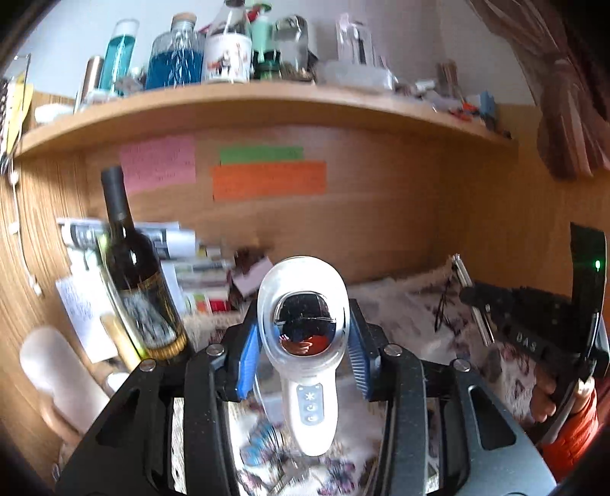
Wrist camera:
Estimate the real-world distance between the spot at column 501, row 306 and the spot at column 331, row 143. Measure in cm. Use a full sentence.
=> The distance separating the spot at column 501, row 306 and the spot at column 331, row 143 is roughly 37 cm.
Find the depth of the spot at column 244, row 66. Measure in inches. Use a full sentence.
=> The spot at column 244, row 66 appears at a camera distance of 7 in.
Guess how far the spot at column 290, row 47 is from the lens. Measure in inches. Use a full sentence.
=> From the viewpoint of this photo, the spot at column 290, row 47 is 9 in away.
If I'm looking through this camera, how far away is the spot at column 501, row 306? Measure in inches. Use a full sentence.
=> The spot at column 501, row 306 is at a depth of 6 in.
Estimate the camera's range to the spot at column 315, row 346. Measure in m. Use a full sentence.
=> Measured from the camera, the spot at column 315, row 346 is 0.10 m away.
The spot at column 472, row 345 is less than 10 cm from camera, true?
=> No
